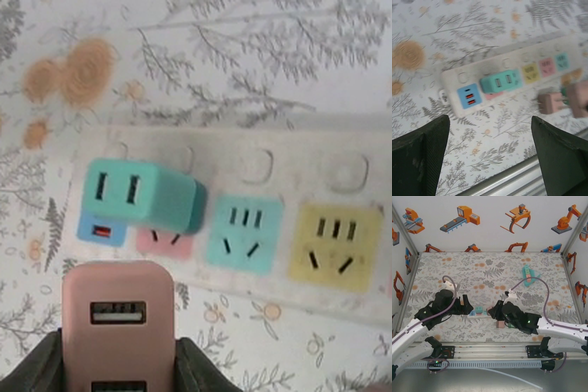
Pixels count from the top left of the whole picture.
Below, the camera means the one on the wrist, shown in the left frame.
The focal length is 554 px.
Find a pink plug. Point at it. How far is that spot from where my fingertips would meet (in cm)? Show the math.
Where the fingertips would meet: at (121, 350), depth ≈ 14.9 cm
Pink plug: at (117, 311), depth ≈ 12.6 cm
Forward = object depth - fingertip depth = 12.6 - 14.9 = -2.3 cm
Right of the fingertips ≈ -0.1 cm
Down from the fingertips ≈ -1.2 cm
Total distance = sqrt(forward^2 + right^2 + down^2) = sqrt((-2.3)^2 + (-0.1)^2 + (-1.2)^2) = 2.6 cm
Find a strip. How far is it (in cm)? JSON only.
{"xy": [350, 170], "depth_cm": 22.9}
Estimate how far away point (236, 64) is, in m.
0.298
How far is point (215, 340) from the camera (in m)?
0.294
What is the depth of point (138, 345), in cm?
12.4
